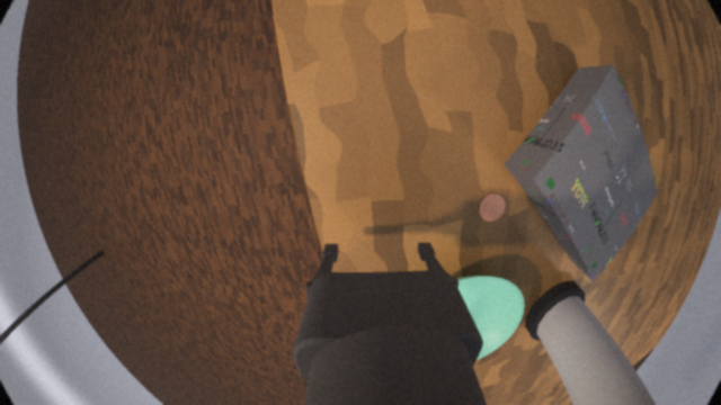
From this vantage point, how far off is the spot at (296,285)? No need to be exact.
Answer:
103 centimeters
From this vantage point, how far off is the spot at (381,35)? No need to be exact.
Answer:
16 centimeters
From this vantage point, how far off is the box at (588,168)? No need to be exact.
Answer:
13 centimeters
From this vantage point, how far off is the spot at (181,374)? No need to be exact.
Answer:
161 centimeters
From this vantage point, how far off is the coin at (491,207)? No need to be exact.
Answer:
19 centimeters
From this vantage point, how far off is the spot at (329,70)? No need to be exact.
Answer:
17 centimeters
